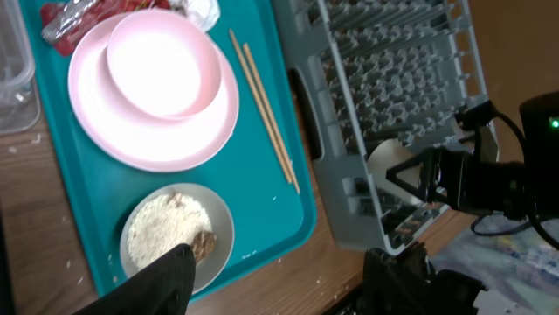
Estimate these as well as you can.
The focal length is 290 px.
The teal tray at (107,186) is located 0.28m from the end effector's fingertips.
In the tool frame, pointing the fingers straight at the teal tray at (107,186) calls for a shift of 0.19m left and 0.09m down.
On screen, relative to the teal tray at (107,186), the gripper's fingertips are lower.
